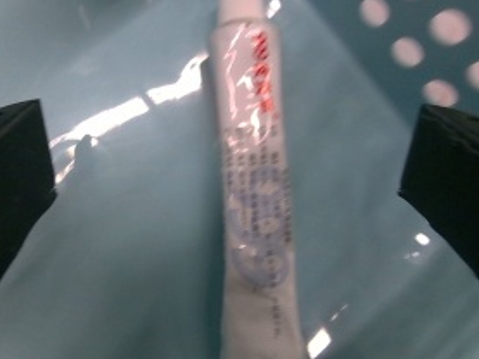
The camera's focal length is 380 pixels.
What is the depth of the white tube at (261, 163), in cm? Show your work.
True size ≈ 1.6 cm
Endpoints: (223, 165), (285, 163)
Size in the image = sqrt((285 - 223)^2 + (165 - 163)^2) = 62 px
Distance from the camera = focal length * true size / size in the image = 380 * 1.6 / 62 = 9.8 cm
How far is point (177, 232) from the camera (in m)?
0.116
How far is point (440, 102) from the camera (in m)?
0.107
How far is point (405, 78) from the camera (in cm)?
11.1
